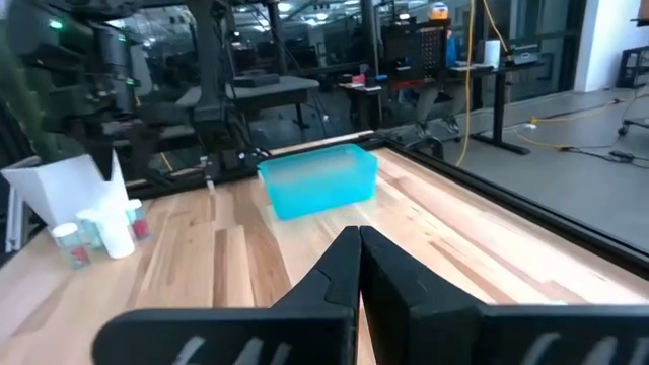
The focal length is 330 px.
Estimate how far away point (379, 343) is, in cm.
7.8
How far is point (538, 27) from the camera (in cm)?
425.2
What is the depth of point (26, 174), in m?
0.453
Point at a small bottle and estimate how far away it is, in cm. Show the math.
Location: (66, 236)
Edges: (62, 225), (83, 266)
Apparent size = √((83 − 62)² + (266 − 225)²) = 46 px
Real size ≈ 6.4 cm
Distance = focal length × real size / apparent size = 330 × 6.4 / 46 = 45.9 cm
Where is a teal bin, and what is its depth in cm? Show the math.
Location: (320, 178)
Edges: (268, 192), (377, 167)
Apparent size = √((377 − 268)² + (192 − 167)²) = 112 px
Real size ≈ 17.4 cm
Distance = focal length × real size / apparent size = 330 × 17.4 / 112 = 51.3 cm
